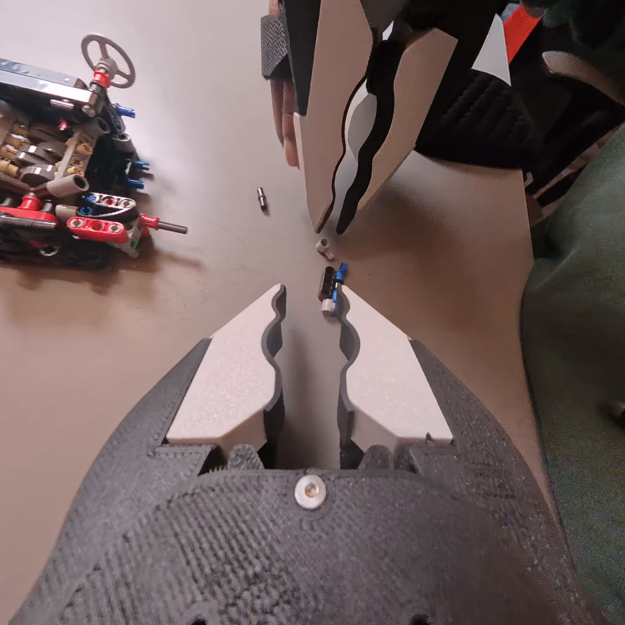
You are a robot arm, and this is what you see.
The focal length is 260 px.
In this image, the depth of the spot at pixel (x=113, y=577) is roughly 40 millimeters.
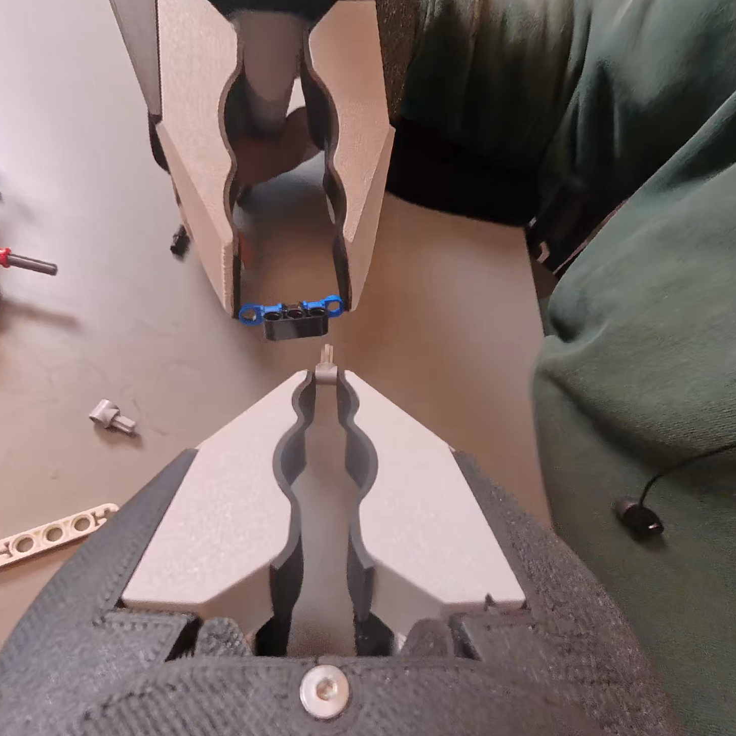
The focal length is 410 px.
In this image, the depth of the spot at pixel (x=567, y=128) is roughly 331 millimeters.
